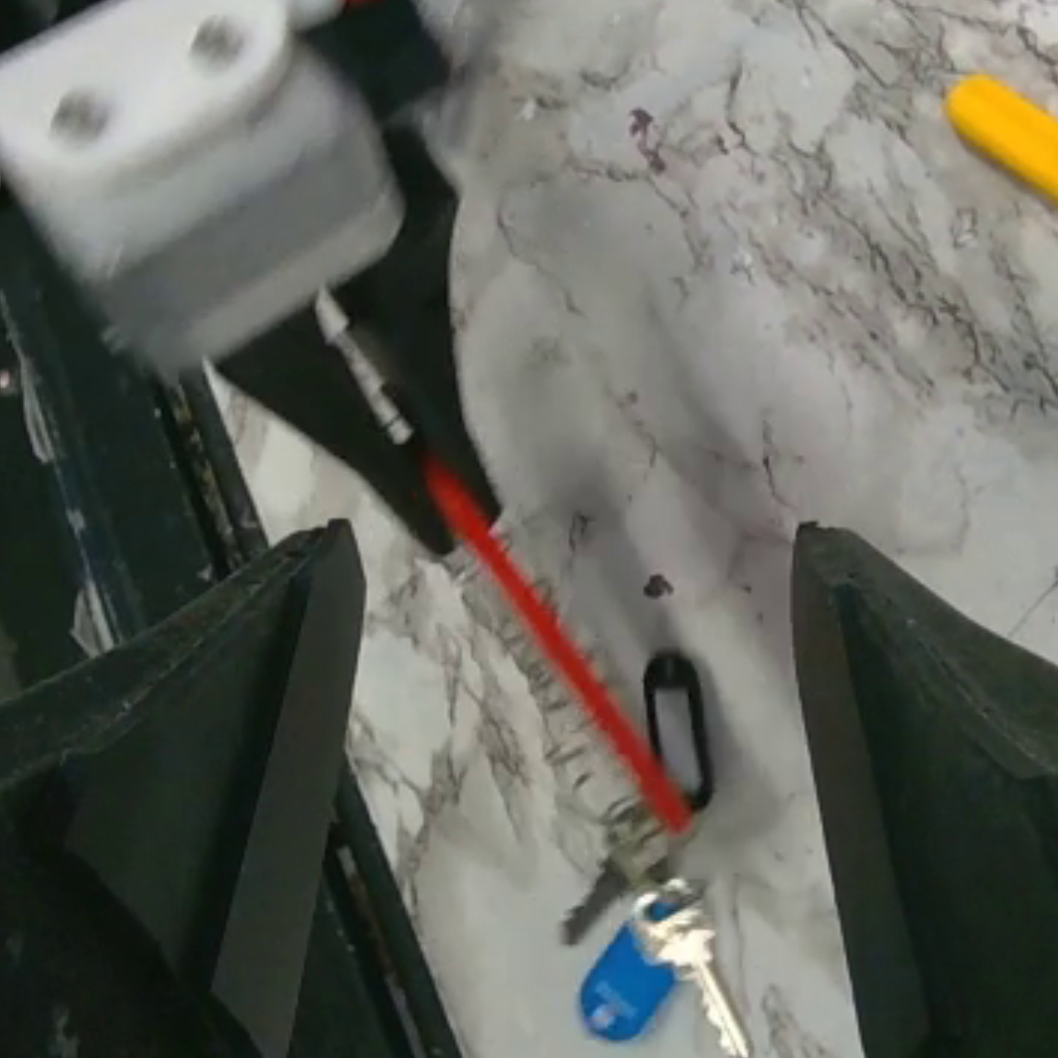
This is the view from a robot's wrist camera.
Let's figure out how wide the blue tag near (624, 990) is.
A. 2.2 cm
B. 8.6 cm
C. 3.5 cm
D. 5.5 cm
A
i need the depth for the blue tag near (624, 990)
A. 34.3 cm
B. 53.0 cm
A
